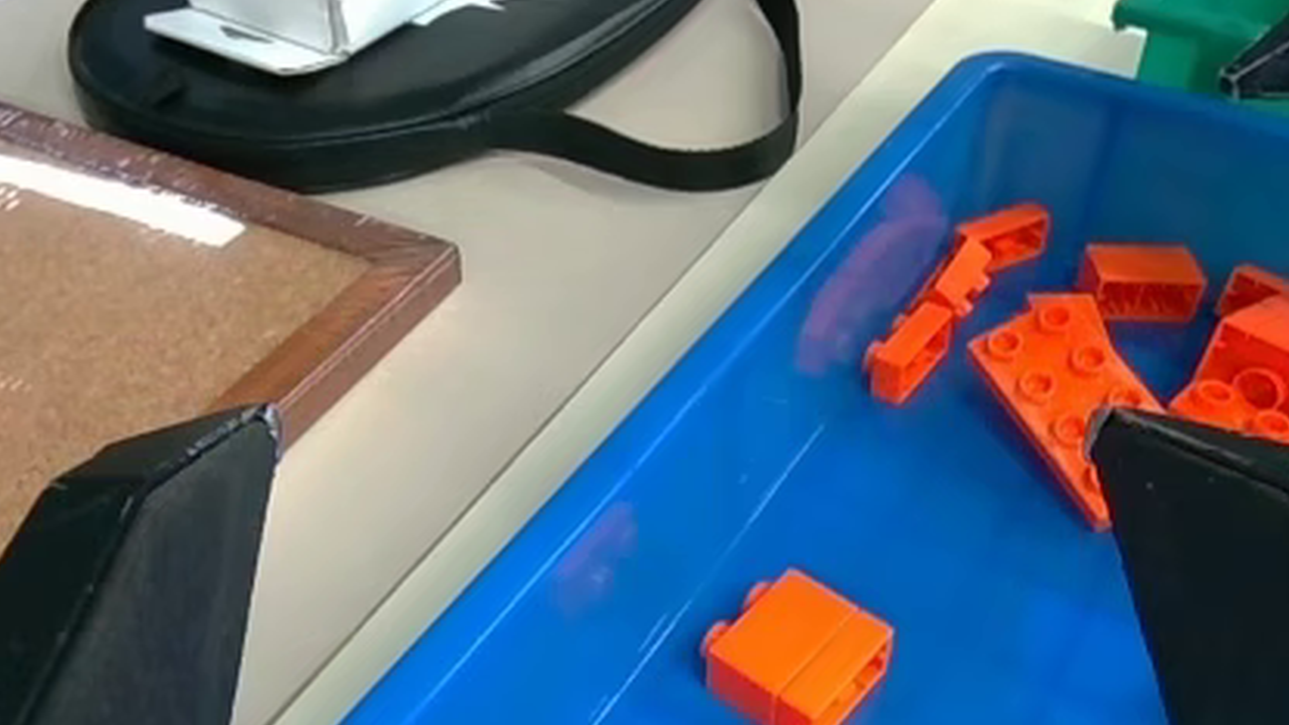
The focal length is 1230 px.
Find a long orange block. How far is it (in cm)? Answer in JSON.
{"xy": [807, 655], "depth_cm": 24.5}
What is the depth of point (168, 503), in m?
0.077
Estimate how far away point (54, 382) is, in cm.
32.3
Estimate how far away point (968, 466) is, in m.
0.303
